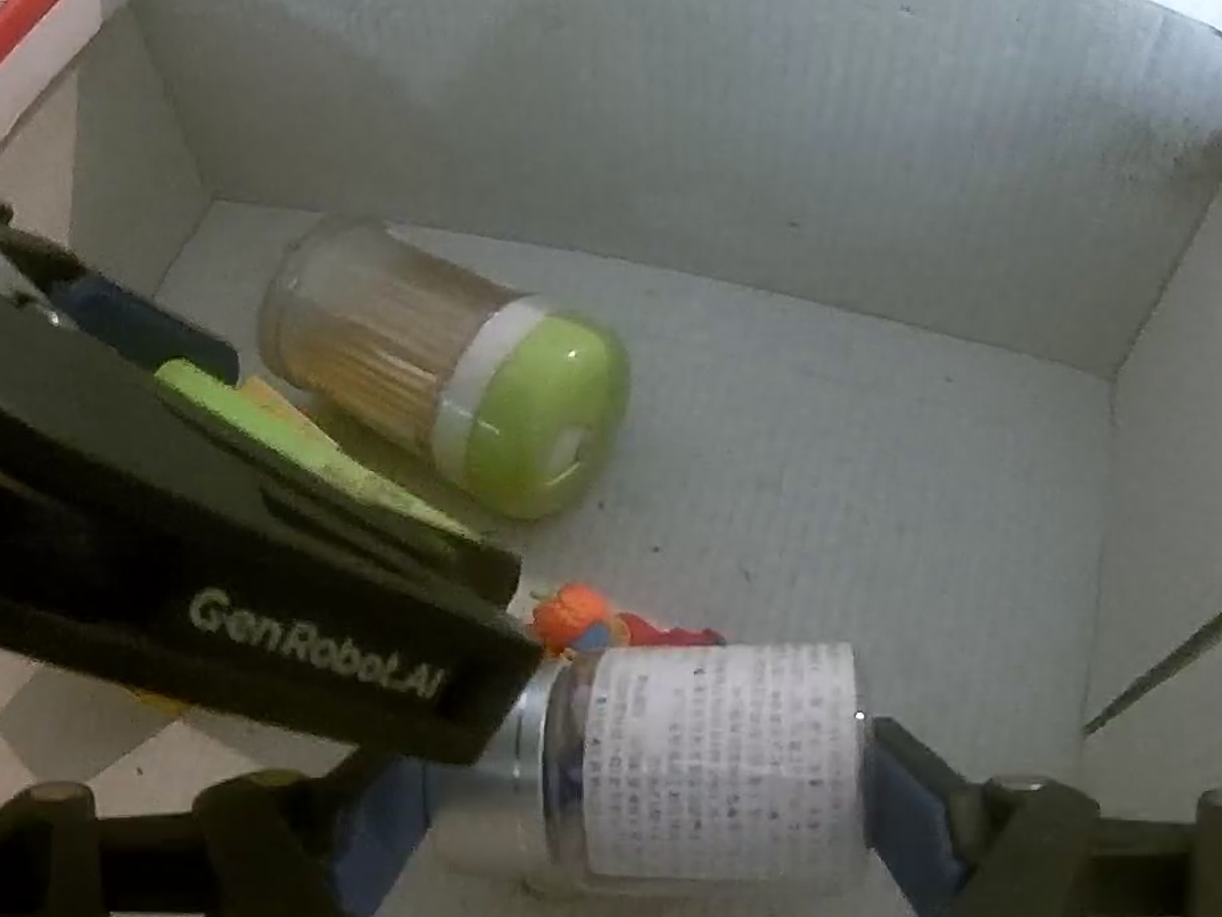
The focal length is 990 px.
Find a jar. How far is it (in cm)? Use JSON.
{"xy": [638, 770], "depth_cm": 12.4}
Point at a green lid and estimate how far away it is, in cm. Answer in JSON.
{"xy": [549, 410], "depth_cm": 19.4}
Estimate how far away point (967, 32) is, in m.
0.174
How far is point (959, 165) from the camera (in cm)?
20.2
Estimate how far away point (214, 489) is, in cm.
8.1
